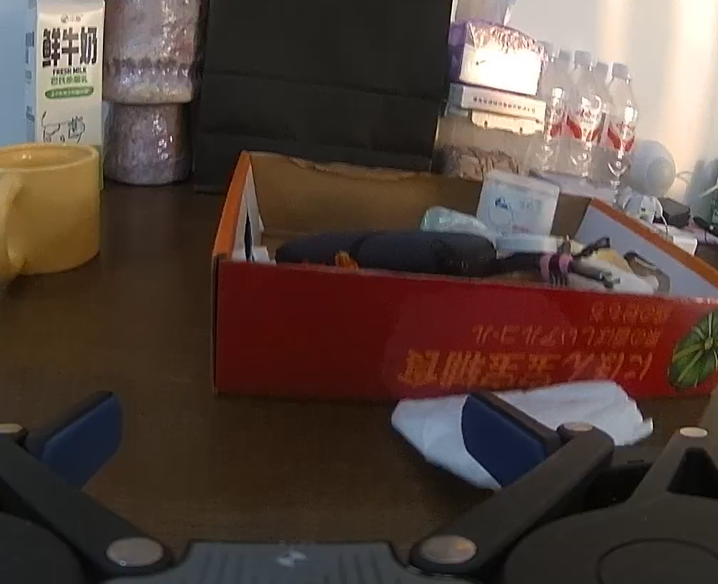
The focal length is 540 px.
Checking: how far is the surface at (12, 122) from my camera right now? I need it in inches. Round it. 23 in
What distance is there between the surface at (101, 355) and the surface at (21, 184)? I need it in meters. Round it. 0.13 m
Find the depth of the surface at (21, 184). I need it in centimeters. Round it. 29 cm
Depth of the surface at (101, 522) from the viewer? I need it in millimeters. 62 mm
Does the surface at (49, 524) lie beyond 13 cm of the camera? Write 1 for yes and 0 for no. 0
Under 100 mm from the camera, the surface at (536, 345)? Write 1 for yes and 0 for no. 0
